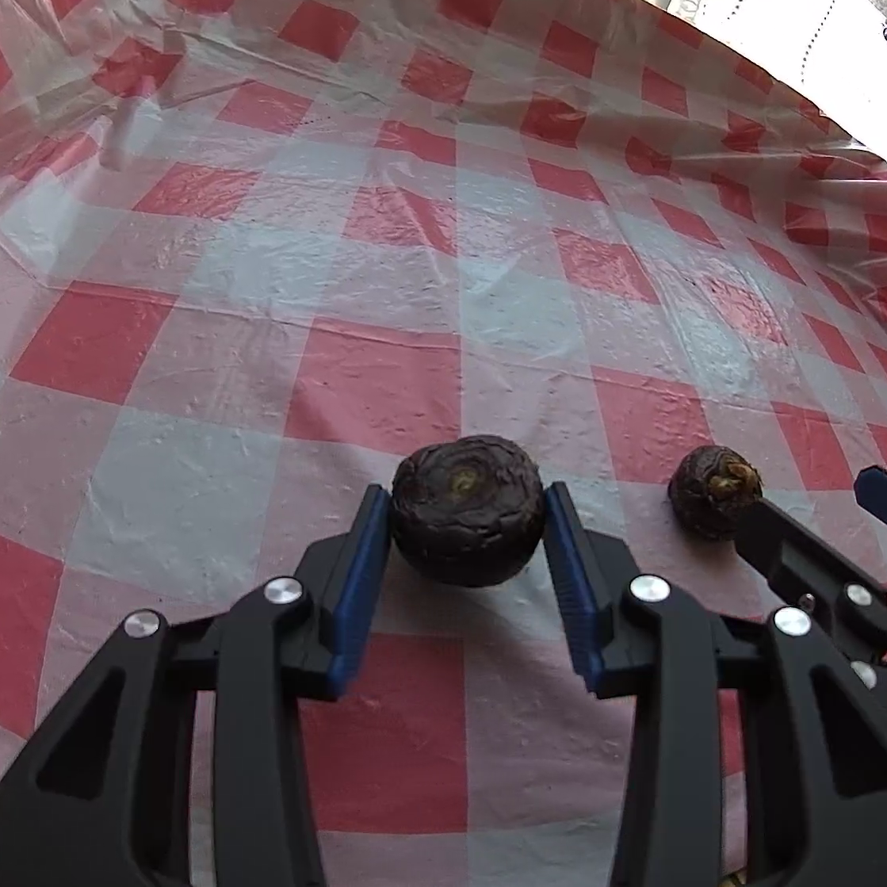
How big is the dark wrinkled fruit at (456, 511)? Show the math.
Actual size ≈ 3.6 cm
Endpoints: (391, 511), (544, 511)
Size in pixels = 544 - 391 = 153 px
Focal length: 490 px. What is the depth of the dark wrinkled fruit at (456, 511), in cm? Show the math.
Distance = focal length * actual size / size in pixels = 490 * 3.6 / 153 = 11.5 cm
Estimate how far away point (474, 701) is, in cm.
10.6
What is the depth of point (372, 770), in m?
0.087
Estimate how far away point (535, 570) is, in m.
0.135
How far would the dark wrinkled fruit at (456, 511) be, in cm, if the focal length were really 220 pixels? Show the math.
Distance = focal length * actual size / size in pixels = 220 * 3.6 / 153 = 5.2 cm
